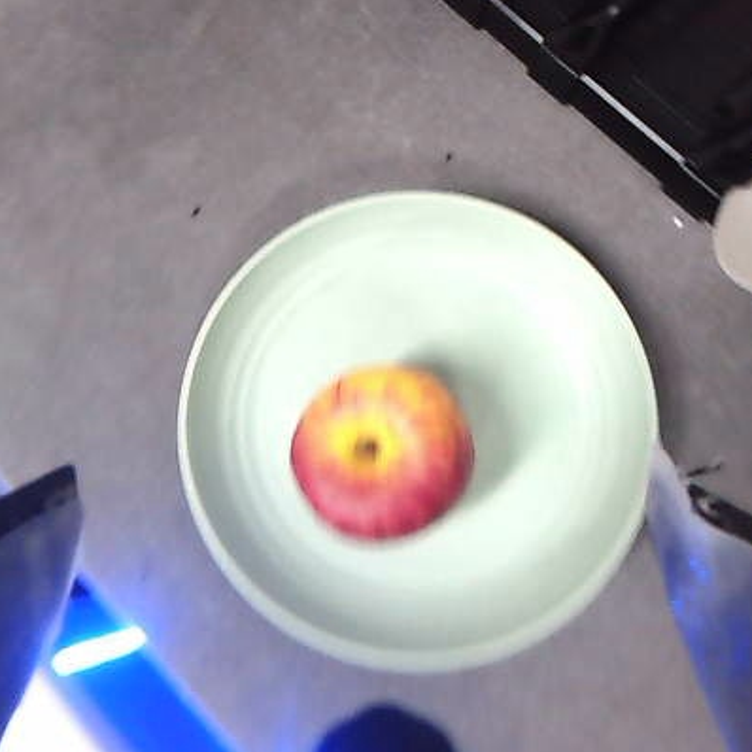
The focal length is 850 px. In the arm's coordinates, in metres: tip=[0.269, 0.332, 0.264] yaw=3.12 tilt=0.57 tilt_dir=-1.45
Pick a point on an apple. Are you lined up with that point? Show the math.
Apple: at (384, 454)
Going straight down, the gripper lands at: (410, 494)
Error right in the picture ≈ -0.010 m
Error up in the picture ≈ 0.014 m
Picture right, in the arm's axes = (cos(yaw), sin(yaw)) = (cos(3.12), sin(3.12)) = (-1.000, 0.022)
Picture up, in the arm's axes = (-sin(yaw), cos(yaw)) = (-0.022, -1.000)
Move = error right × picture right + error up × picture up = -0.010 × (-1.000, 0.022) + 0.014 × (-0.022, -1.000) = (0.010, -0.014) m
Goal = tip + move = (0.269, 0.332) + (0.010, -0.014) = (0.279, 0.318) m
Length of the move = √(0.010² + (-0.014)²) = 0.017 m
Lined up (within 0.02 m)? 0.017 < 0.02, so yes
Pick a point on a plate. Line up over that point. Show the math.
Plate: at (546, 348)
Going straight down, the gripper lands at: (410, 494)
Error right in the picture ≈ 0.057 m
Error up in the picture ≈ 0.063 m
Picture right, in the arm's axes = (cos(yaw), sin(yaw)) = (cos(3.12), sin(3.12)) = (-1.000, 0.022)
Picture up, in the arm's axes = (-sin(yaw), cos(yaw)) = (-0.022, -1.000)
Move = error right × picture right + error up × picture up = 0.057 × (-1.000, 0.022) + 0.063 × (-0.022, -1.000) = (-0.058, -0.062) m
Goal = tip + move = (0.269, 0.332) + (-0.058, -0.062) = (0.211, 0.270) m
Length of the move = √((-0.058)² + (-0.062)²) = 0.085 m
Lined up before moving (within 0.02 m)? 0.085 ≥ 0.02, so no
